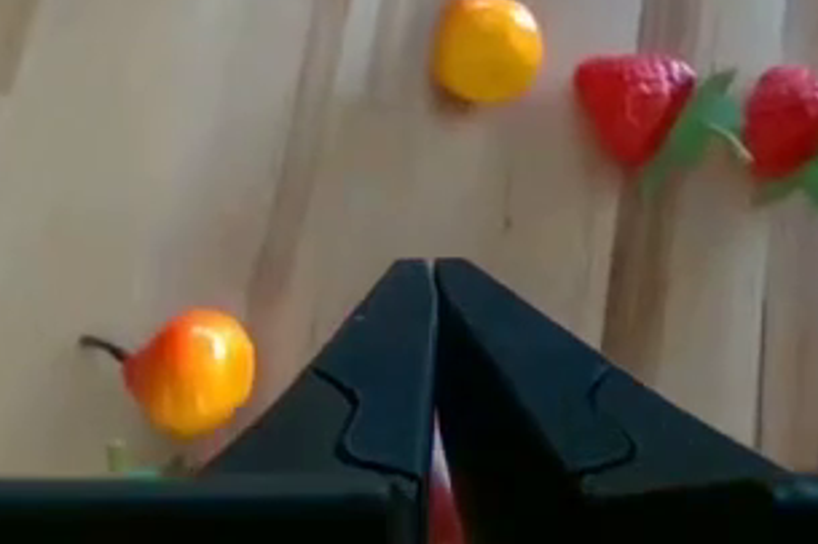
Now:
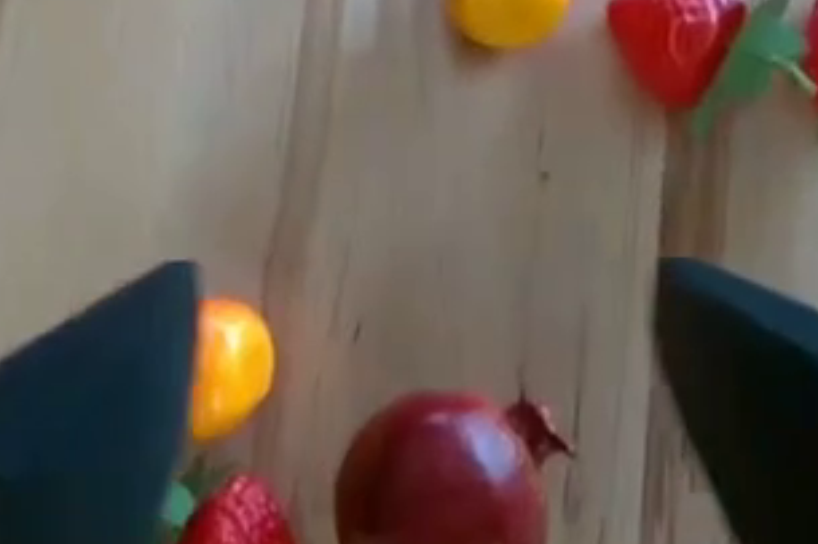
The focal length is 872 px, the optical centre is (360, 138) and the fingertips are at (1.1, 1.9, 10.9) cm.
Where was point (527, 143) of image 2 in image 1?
[495, 189]
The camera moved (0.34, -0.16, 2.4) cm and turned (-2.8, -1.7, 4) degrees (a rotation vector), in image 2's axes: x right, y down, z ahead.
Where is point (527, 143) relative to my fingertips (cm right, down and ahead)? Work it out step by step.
Match in image 1: (495, 189)
Lens distortion: small
Corrected for the turn = (495, 189) rotated by (2.8, 1.7, -4) degrees = (523, 136)
Shift in y = 136 − 143 = -7 px, too small to triangulate
Estimated depth ≈ 22.7 cm
Right of the camera = (x − centre x) × depth ÷ focal length = (527 − 360) × 22.7 ÷ 872 = 4.3 cm
Down from the camera = (y − centre y) × depth ÷ focal length = (143 − 138) × 22.7 ÷ 872 = 0.1 cm
From the fingertips = (right, down, depth) − fingertips = (4.3, 0.1, 22.7) − (1.1, 1.9, 10.9) = (3.2, -1.8, 11.8) cm
Between the fingers? no
